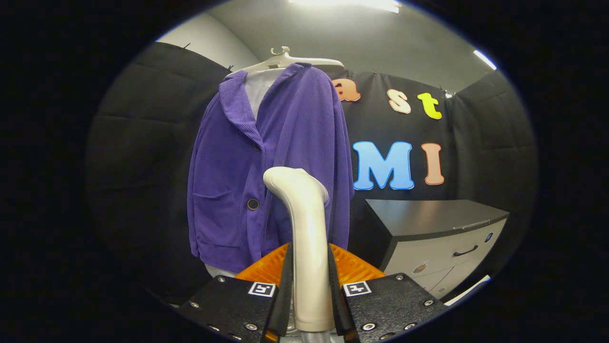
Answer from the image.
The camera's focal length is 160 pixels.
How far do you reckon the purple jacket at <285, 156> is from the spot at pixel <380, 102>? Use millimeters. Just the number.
923
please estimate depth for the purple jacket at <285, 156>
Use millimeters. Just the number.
272
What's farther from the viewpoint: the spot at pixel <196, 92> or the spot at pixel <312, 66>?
spot at pixel <196, 92>
